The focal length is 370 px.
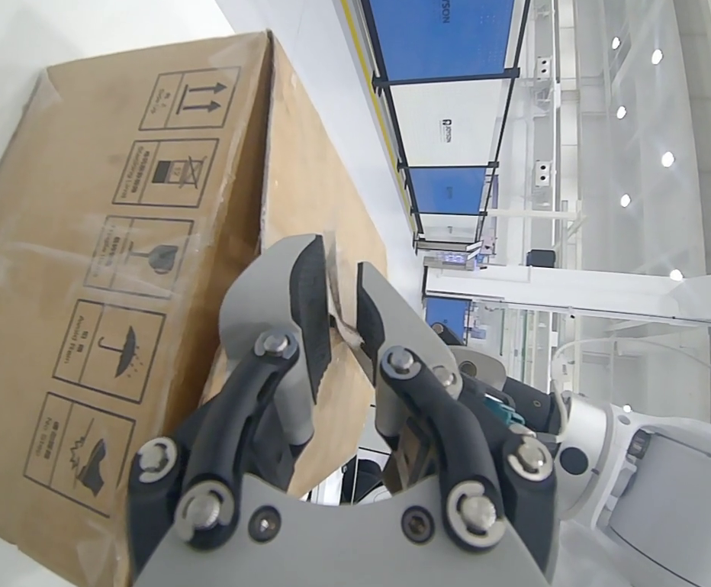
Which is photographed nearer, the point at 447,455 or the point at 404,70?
the point at 447,455

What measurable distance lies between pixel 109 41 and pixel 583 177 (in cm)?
728.4

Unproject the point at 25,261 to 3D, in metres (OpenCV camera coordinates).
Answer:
(-0.152, -0.014, 0.157)

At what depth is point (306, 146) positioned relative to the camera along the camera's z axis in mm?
192

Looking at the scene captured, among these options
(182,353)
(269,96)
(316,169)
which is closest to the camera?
(182,353)

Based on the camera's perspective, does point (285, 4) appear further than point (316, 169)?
Yes

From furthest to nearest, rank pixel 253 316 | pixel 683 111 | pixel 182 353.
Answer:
pixel 683 111, pixel 182 353, pixel 253 316

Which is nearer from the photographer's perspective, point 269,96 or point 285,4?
point 269,96

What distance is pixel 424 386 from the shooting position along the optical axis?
0.276 feet

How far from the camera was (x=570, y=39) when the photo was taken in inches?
230.81

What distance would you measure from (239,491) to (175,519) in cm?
1.3

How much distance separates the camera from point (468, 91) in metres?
2.837

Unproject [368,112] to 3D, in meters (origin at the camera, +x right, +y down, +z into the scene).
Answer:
(0.105, -1.472, 2.861)

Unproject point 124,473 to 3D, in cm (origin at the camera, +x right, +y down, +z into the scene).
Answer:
(-8.0, 6.2, 12.4)

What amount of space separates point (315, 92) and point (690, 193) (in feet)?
18.154

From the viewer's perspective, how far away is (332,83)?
2.118 meters

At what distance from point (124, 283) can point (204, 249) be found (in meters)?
0.037

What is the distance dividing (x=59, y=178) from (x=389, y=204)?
13.140ft

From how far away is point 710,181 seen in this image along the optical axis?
4.583 m

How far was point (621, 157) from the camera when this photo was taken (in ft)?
18.815

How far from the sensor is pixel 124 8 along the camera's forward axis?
9.48 inches

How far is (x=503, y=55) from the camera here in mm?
2421

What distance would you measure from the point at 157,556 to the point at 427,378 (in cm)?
6.0
